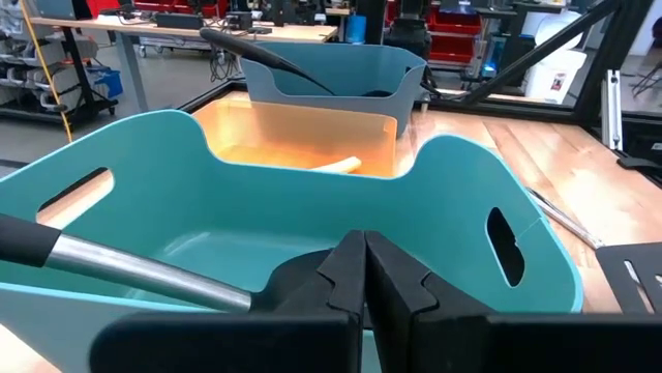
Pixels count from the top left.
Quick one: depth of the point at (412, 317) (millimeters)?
Roughly 58 millimeters.
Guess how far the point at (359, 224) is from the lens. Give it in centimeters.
Around 30.3 centimeters.
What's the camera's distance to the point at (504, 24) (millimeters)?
I'd say 3466 millimeters.
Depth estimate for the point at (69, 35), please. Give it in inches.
Depth: 95.7 inches.
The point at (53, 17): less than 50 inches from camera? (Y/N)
N.
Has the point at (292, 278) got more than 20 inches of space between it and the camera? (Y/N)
N.
